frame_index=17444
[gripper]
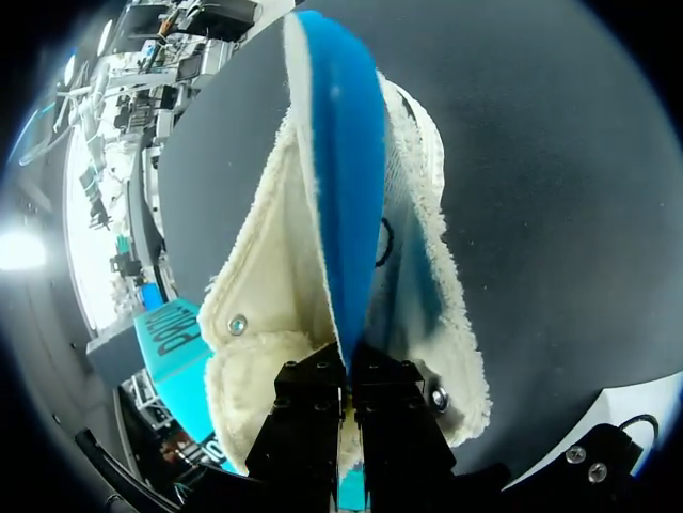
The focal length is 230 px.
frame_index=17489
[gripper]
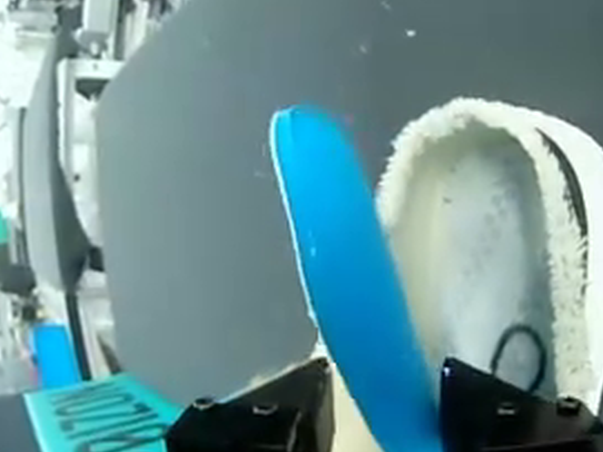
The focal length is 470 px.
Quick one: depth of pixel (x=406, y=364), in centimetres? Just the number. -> 10
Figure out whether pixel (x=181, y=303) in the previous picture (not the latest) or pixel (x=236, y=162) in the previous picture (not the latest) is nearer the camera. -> pixel (x=236, y=162) in the previous picture (not the latest)
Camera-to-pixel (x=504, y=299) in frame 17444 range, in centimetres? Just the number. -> 11
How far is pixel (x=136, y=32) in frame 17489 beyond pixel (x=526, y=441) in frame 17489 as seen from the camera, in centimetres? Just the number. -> 245
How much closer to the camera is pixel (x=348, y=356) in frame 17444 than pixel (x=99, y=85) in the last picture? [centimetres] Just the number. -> 112
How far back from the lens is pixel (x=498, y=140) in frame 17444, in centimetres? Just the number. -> 9
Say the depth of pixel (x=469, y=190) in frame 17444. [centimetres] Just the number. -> 10
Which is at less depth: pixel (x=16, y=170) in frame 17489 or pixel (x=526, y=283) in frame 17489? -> pixel (x=526, y=283) in frame 17489
